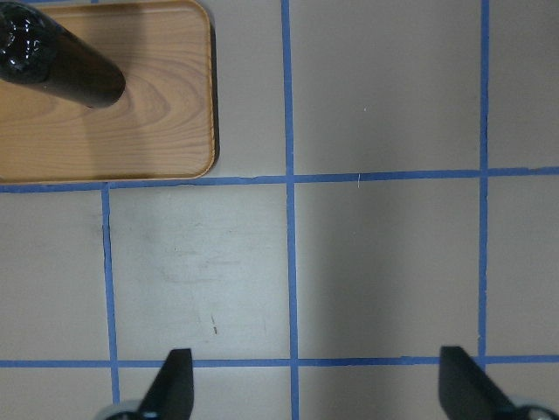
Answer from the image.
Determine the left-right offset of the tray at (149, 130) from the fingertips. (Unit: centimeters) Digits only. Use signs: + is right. -18.2
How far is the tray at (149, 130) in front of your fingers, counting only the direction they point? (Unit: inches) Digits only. 14.7
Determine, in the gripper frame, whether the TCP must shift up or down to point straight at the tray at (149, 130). up
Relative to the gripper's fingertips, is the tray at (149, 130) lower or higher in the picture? higher
